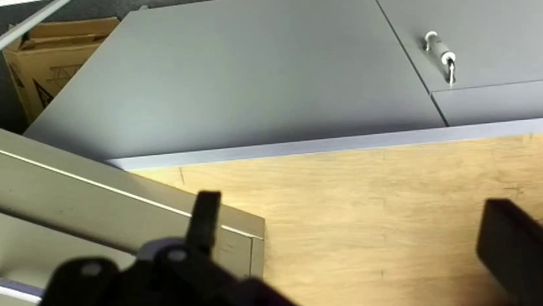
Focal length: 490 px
Compute the depth of the countertop at [385, 201] in camera coordinates.
Answer: 60 cm
Work out how far pixel [53, 65] is from the camera's viewpoint.
Answer: 148 cm
Depth of pixel [355, 164] from the viewer?
Answer: 57 cm
How far apart are the countertop at [385, 201] and pixel [281, 254] in real space, point to point?
Answer: 16 cm
Please compute the straight-line distance between pixel [384, 186] and pixel [53, 65].
Answer: 124 cm
Pixel [53, 116] and pixel [246, 77]: distance?
Answer: 32 cm
I'd like to know which is nearer the camera: pixel [384, 186] or pixel [53, 116].
Answer: Pixel [384, 186]
What's the camera depth reading for pixel [519, 231]?
Answer: 14 cm
